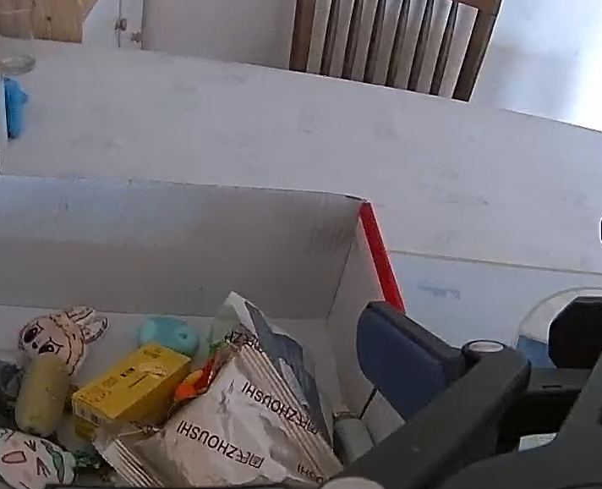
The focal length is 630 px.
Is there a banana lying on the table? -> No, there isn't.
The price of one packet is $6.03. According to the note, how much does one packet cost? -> One packet costs $6.03.
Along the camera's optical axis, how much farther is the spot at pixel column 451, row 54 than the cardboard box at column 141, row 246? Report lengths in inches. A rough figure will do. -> 38 inches
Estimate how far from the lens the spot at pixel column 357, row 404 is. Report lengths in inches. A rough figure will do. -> 15 inches
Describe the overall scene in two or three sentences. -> An open box with white inner walls sits on a pale table, holding a jumble of small items such as a yellow box, a shiny printed packet and a rabbit-like toy face. Part of a dark gripper reaches in from the lower right. A wooden chair with a slatted back stands behind the table.
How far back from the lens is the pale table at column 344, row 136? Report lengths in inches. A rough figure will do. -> 26 inches
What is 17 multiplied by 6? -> 102
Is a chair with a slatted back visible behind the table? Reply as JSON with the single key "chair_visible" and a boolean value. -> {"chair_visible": true}
